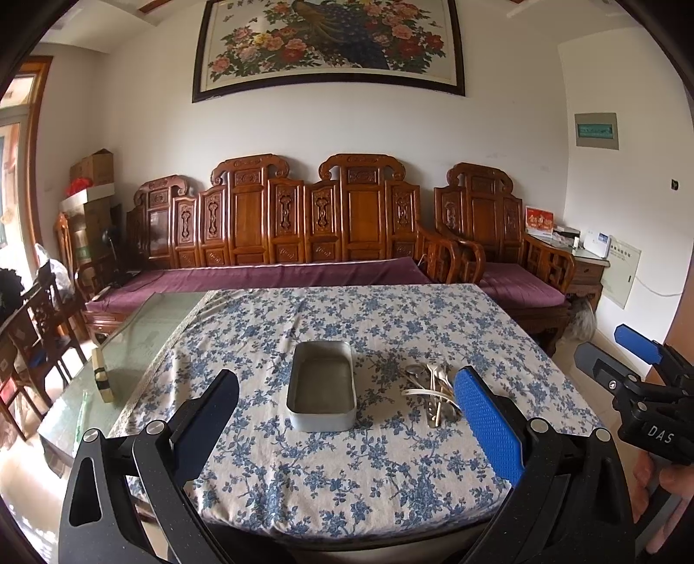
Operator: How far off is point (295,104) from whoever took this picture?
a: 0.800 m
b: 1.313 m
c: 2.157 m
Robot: b
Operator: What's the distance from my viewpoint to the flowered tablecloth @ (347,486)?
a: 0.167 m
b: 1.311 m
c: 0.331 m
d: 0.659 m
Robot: c
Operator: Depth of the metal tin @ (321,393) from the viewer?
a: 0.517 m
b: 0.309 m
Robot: a
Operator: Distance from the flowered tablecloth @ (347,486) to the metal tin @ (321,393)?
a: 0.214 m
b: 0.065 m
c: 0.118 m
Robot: a
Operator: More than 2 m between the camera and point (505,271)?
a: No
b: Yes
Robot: a
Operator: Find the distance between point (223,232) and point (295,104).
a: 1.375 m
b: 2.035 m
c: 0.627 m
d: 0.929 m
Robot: d
